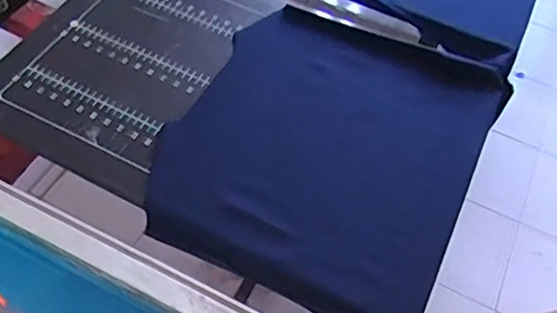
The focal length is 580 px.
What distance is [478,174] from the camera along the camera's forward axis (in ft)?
5.596

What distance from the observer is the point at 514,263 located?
1572 mm

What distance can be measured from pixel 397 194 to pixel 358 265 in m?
0.129

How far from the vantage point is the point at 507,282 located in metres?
1.521

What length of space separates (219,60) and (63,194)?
10.49 inches

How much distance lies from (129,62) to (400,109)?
362 millimetres

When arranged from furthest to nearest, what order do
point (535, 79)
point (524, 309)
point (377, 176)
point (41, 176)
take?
point (535, 79) → point (524, 309) → point (377, 176) → point (41, 176)

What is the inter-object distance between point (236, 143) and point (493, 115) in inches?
13.32

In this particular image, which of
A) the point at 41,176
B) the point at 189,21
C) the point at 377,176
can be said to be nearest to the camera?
the point at 41,176

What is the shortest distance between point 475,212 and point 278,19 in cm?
101.7

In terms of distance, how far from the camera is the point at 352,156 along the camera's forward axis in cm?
75.4

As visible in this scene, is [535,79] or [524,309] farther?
[535,79]

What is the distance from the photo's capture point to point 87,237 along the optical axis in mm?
572

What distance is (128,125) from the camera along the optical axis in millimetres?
694

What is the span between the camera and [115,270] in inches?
22.01

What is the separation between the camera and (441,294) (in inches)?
58.13

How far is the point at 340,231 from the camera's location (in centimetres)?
65.6

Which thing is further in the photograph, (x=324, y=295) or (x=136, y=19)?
(x=136, y=19)

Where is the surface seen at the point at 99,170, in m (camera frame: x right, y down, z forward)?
(-0.208, 0.016, 0.659)

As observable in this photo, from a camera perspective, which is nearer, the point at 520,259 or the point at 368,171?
the point at 368,171

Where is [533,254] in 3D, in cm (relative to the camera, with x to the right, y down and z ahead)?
(65.9, 25.5, 158.2)

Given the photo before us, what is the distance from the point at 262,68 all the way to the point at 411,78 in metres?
0.199

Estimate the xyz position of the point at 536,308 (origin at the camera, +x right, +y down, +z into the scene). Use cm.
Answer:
(63.6, 37.9, 150.6)
